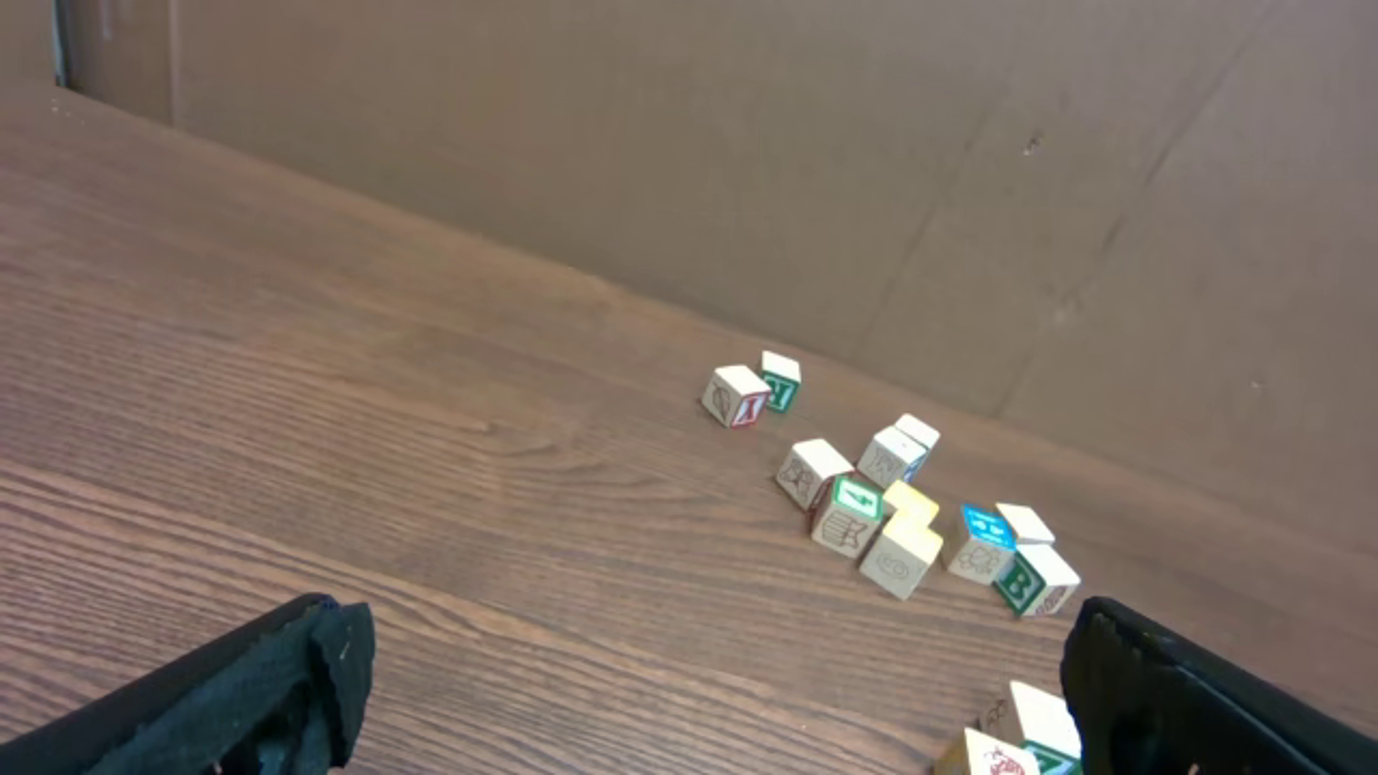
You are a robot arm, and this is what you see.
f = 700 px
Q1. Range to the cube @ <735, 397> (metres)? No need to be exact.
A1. 0.47 metres.

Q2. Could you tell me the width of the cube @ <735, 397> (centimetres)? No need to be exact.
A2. 4 centimetres.

